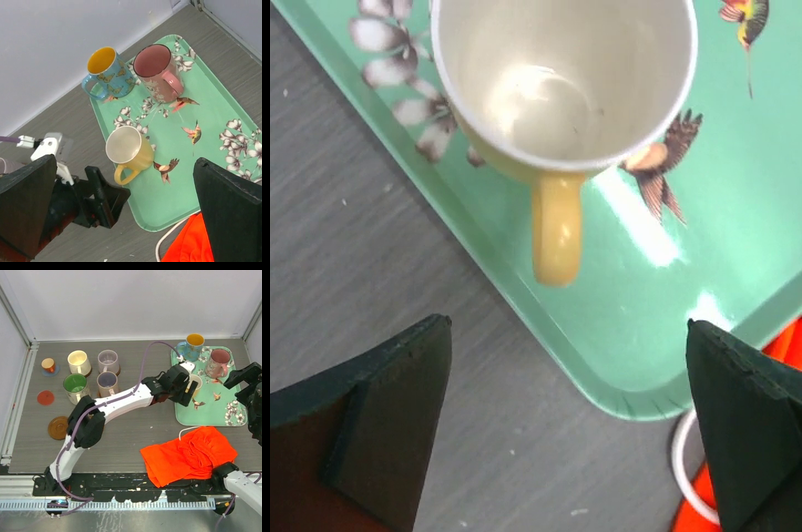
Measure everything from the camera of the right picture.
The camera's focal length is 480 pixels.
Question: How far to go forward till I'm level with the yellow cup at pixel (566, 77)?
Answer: Approximately 14.6 centimetres.

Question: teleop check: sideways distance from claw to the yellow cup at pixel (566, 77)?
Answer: 0.2 centimetres left, roughly.

